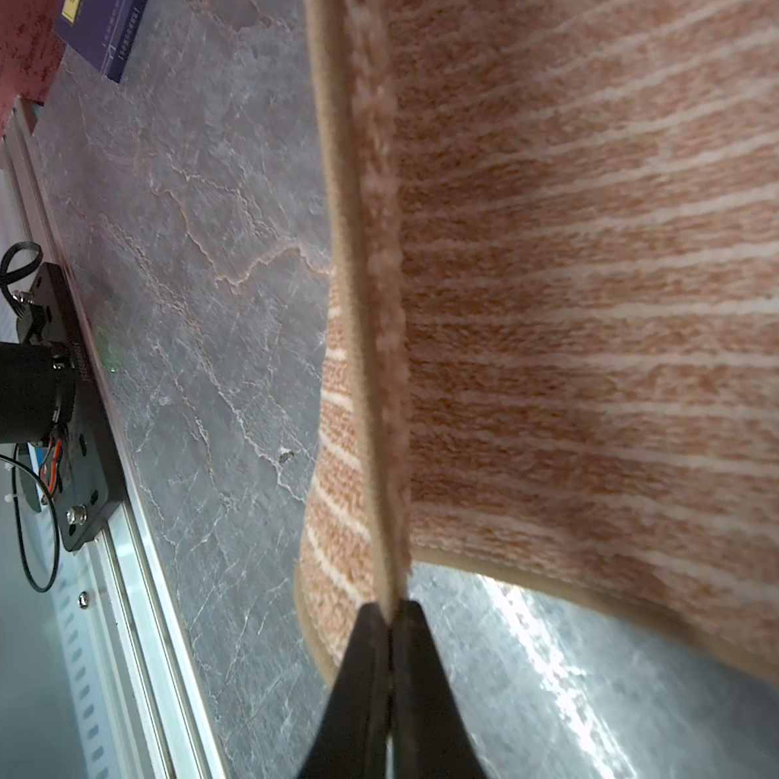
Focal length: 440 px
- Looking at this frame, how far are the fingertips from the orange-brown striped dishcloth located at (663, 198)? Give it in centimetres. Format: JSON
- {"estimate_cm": 12.0}
